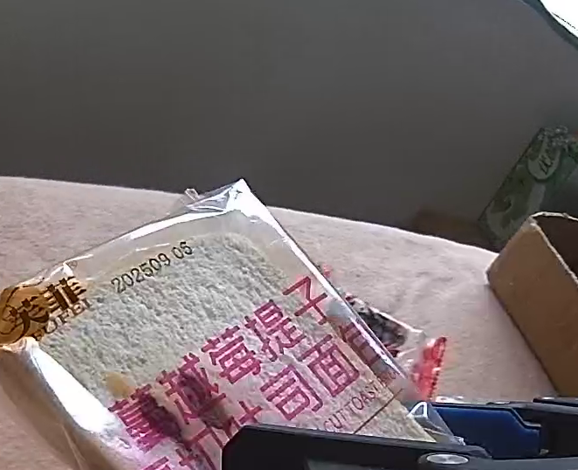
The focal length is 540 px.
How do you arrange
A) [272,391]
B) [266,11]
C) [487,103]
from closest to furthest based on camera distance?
[272,391] → [266,11] → [487,103]

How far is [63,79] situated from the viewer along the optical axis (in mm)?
653

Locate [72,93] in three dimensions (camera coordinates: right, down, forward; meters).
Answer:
(-0.284, -0.202, 0.670)

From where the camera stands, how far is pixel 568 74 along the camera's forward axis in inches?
33.13

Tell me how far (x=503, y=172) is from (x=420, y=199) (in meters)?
0.178

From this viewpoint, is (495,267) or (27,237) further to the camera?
(495,267)

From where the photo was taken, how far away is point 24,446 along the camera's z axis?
0.554ft

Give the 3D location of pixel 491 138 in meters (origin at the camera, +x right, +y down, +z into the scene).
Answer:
(0.360, -0.185, 0.909)

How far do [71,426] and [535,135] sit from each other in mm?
994

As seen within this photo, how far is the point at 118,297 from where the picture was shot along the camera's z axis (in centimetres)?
11.8

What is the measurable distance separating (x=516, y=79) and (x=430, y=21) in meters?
0.205

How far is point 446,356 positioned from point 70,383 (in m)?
0.242

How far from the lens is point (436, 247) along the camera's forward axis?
38.7cm

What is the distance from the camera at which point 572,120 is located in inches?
35.96

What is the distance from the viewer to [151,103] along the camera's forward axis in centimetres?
71.5

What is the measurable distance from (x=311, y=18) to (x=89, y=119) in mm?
329

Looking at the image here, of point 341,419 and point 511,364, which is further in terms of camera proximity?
point 511,364

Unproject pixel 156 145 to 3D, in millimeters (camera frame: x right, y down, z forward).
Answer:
(-188, -135, 760)

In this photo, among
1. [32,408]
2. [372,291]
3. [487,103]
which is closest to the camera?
[32,408]

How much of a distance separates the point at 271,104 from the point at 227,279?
667 millimetres

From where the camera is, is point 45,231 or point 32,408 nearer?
point 32,408

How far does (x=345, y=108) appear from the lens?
2.636 feet

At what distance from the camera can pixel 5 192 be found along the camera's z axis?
0.878 ft
